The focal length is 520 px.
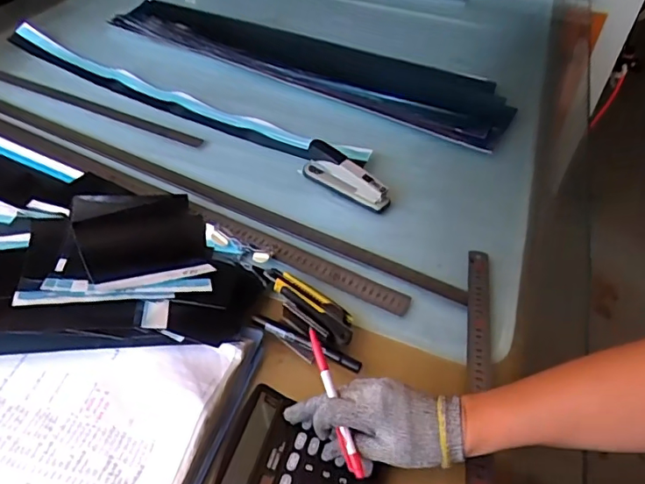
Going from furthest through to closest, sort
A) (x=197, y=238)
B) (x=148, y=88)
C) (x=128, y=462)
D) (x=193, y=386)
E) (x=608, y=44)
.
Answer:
(x=608, y=44)
(x=148, y=88)
(x=197, y=238)
(x=193, y=386)
(x=128, y=462)

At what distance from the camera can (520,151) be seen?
3.187 ft

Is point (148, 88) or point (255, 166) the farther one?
point (148, 88)

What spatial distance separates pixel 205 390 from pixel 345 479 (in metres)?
0.165

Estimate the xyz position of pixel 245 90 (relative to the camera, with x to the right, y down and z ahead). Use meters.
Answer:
(-0.155, -0.306, 1.059)

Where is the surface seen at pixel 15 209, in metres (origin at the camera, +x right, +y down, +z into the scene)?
(-0.410, -0.043, 0.699)

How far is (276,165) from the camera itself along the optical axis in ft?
2.884

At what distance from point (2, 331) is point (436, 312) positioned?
49.3 centimetres

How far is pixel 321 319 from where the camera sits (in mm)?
620

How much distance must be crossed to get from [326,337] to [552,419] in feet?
0.825

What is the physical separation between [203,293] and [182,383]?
122 mm

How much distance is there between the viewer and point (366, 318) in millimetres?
661

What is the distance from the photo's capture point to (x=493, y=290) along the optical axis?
2.288 ft

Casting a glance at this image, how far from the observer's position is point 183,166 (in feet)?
2.821

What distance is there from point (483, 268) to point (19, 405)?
1.886ft

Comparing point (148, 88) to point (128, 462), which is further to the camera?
point (148, 88)

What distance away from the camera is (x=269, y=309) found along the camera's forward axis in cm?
64.9

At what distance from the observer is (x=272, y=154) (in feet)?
2.927

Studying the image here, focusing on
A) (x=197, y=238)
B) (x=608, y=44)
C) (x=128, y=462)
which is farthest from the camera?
(x=608, y=44)

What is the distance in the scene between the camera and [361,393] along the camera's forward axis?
1.613 ft

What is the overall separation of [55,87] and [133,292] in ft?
1.978

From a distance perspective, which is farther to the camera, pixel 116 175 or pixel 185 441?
pixel 116 175

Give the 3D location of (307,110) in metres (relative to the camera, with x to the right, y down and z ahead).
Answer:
(-0.029, -0.253, 1.005)
